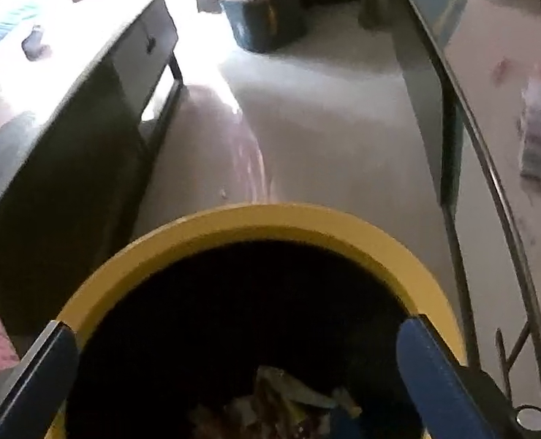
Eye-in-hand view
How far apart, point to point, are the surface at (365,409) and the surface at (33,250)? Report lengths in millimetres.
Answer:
The 3D distance between the surface at (365,409) and the surface at (33,250) comes to 602 millimetres.
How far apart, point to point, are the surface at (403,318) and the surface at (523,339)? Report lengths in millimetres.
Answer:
The 3D distance between the surface at (403,318) and the surface at (523,339) comes to 182 millimetres.
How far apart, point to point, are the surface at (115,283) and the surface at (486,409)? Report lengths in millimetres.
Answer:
The 3D distance between the surface at (115,283) and the surface at (486,409) comes to 290 millimetres.
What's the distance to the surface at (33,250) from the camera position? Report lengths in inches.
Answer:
The distance between the lens and the surface at (33,250) is 27.7 inches.
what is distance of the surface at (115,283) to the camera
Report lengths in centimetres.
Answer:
In this image, the depth of the surface at (115,283) is roughly 31.7 centimetres.
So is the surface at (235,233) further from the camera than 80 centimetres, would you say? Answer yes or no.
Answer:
No.
